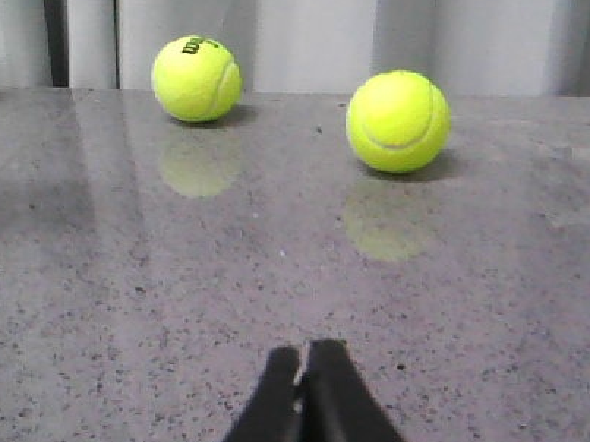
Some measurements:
Let me check the distance from the spot at pixel (125, 242) to the spot at pixel (229, 325). I need it in mm. A rough figure will do.
98 millimetres

Give the 3D distance separating the spot at pixel (381, 356) and the spot at pixel (397, 234). I need it in mm. A rough figure will do.
112 millimetres

Which is farther from the spot the photo was taken from, the spot at pixel (245, 223) or the spot at pixel (381, 356)?
The spot at pixel (245, 223)

From where this photo was taken, how far away is the spot at pixel (35, 319) in mm? A rough figure will do.
310 millimetres

What distance is the spot at pixel (229, 325) from the camera at in mm? A rough figure will do.
307 millimetres

Of the spot at pixel (397, 234) and the spot at pixel (213, 21), which one is farther from the camera?
The spot at pixel (213, 21)

Guess how far the spot at pixel (125, 242) is from the lens. I need it in mm. A rough figure will do.
377 millimetres

